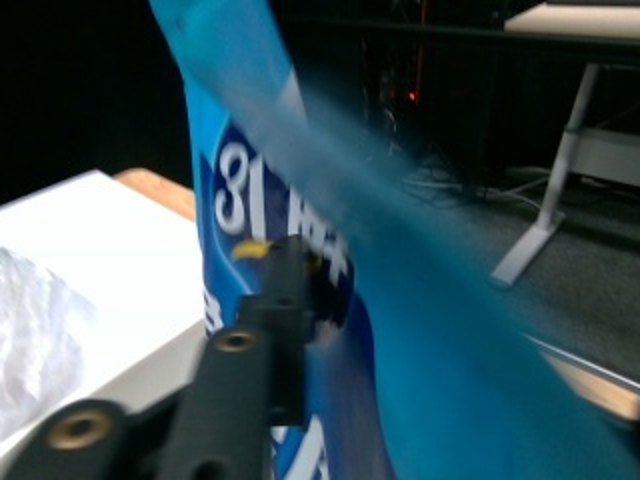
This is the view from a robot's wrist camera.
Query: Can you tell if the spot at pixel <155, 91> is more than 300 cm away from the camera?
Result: no
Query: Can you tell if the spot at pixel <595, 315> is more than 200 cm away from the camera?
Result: no
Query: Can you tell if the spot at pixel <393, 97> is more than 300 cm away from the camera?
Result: no
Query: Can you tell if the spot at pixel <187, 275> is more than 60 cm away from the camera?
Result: no
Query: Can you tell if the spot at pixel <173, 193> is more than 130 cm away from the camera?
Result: no
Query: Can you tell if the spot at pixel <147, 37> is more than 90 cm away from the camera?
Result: yes
